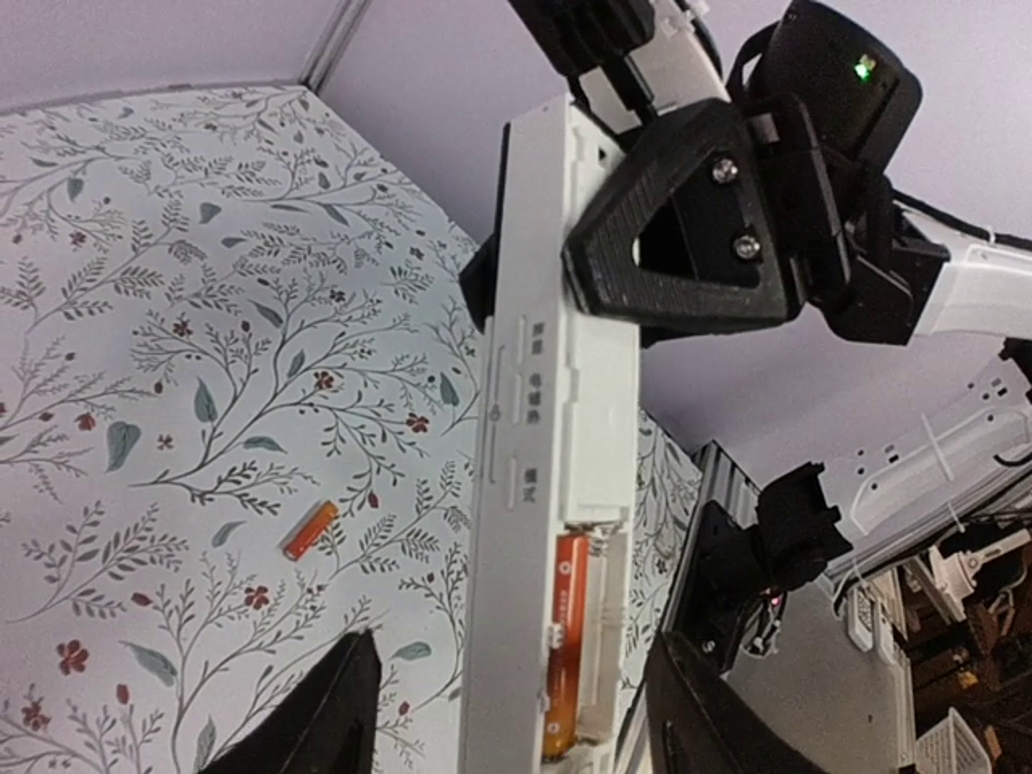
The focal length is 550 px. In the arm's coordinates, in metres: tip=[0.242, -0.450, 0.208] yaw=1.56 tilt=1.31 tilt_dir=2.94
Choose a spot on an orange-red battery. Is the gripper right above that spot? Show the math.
Orange-red battery: pixel (571, 552)
Where the gripper would land: (513, 663)
Offset right in the image ≈ 0.000 m
Offset up in the image ≈ 0.015 m
Image right, in the arm's axes = (cos(yaw), sin(yaw)) = (cos(1.56), sin(1.56)) = (0.011, 1.000)
Image up, in the arm's axes = (-sin(yaw), cos(yaw)) = (-1.000, 0.011)
Move = offset right × image right + offset up × image up = 0.000 × (0.011, 1.000) + 0.015 × (-1.000, 0.011) = (-0.015, 0.000) m
Target = tip + move = (0.242, -0.450) + (-0.015, 0.000) = (0.227, -0.450) m
Length of the move = √((-0.015)² + 0.000²) = 0.015 m
Lined up (within 0.02 m)? 0.015 < 0.02, so yes
